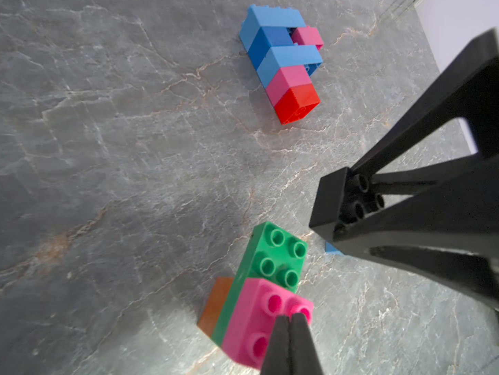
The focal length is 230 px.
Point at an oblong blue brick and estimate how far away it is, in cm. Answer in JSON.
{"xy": [285, 56], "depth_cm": 21.6}
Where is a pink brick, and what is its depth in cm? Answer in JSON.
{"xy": [266, 301], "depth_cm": 10.0}
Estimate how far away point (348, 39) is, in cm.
35.0
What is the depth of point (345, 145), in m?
0.284
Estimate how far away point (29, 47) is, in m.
0.142
